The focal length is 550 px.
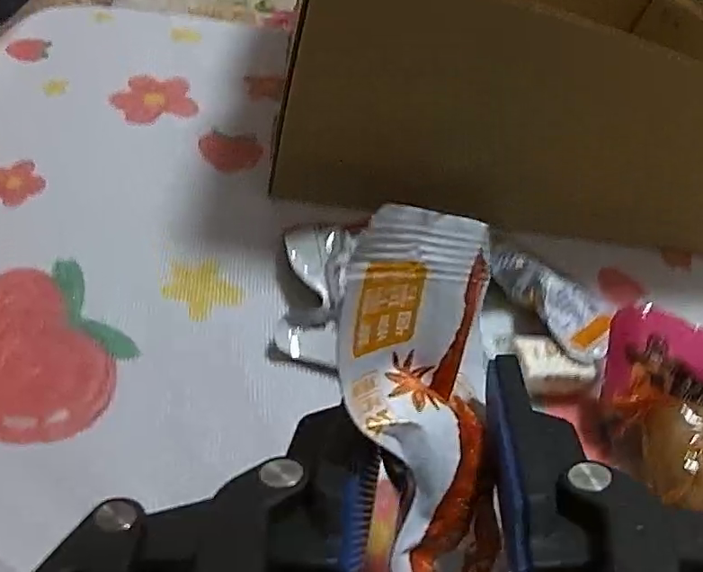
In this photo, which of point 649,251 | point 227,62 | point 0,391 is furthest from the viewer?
point 227,62

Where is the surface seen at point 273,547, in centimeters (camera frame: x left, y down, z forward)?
(1.2, 3.7, 7.2)

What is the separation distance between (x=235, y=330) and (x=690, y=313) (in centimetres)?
24.6

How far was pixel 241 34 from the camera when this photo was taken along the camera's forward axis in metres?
0.374

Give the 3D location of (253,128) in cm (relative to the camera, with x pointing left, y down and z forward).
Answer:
(5.7, -8.7, 30.0)

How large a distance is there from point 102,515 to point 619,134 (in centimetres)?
25.7

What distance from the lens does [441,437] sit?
88mm

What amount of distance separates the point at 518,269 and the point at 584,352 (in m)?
0.048

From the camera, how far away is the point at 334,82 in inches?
8.44

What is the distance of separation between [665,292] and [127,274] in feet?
0.924

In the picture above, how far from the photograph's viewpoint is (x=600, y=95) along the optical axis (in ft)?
0.713

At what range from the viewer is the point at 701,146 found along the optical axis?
241 mm

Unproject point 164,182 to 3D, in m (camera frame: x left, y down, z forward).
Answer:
(0.092, -0.048, 0.254)

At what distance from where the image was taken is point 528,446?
0.086 meters

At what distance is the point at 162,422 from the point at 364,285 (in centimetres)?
12.0

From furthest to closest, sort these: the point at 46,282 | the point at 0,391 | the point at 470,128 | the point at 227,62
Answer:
the point at 227,62
the point at 470,128
the point at 46,282
the point at 0,391

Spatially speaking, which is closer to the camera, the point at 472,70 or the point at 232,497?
the point at 232,497

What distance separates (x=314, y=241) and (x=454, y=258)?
5.56 inches

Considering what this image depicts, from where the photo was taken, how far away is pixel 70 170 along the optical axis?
0.800 ft

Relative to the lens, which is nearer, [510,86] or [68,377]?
[68,377]

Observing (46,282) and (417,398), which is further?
(46,282)

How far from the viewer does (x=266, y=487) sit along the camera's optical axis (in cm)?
8.0

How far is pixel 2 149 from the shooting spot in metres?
0.241
